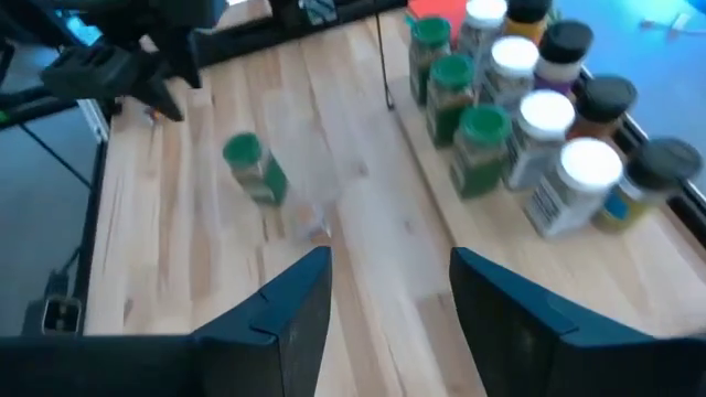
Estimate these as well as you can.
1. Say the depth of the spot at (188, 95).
639 millimeters
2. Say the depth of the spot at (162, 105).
309 millimeters
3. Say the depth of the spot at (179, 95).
643 millimeters
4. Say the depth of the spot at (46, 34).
550 millimeters
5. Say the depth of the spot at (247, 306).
68 millimeters
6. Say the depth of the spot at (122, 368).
35 millimeters
